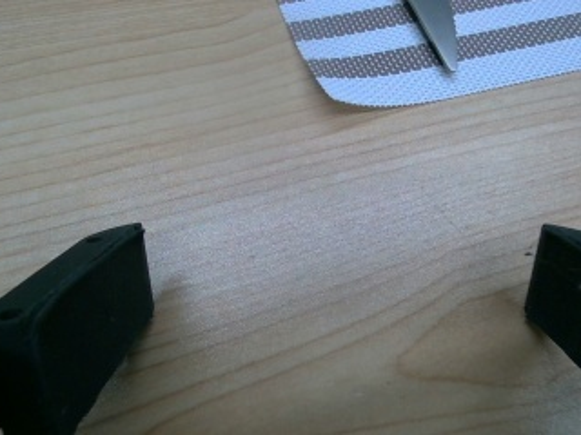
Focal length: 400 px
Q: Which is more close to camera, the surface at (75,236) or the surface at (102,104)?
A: The surface at (75,236)
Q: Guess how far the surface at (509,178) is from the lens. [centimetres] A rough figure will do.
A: 11 centimeters
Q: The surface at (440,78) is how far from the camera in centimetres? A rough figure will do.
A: 13 centimeters
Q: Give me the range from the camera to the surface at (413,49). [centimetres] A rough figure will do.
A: 13 centimeters
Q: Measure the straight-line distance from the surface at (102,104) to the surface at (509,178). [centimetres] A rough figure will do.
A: 13 centimeters
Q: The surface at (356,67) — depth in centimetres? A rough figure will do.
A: 13 centimeters
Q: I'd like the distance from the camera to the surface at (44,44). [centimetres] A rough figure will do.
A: 14 centimeters
